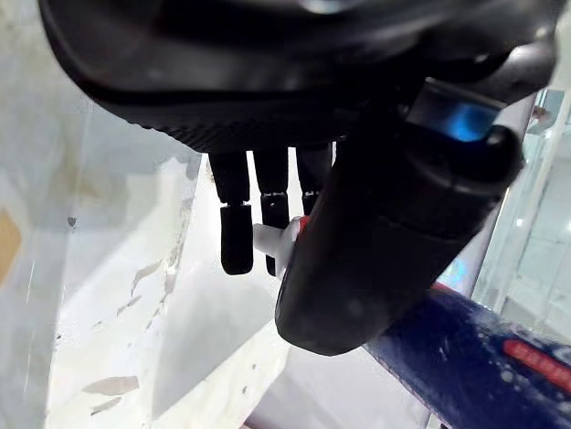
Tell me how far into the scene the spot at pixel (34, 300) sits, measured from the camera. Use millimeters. Around 141 mm.
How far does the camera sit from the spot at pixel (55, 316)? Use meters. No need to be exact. Around 0.15 m.
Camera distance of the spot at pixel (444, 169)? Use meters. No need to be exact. Around 0.04 m.
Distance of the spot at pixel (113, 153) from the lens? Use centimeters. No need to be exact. Around 15 cm.
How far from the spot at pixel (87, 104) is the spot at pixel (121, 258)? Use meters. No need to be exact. Around 0.09 m.
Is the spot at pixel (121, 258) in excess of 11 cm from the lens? Yes.
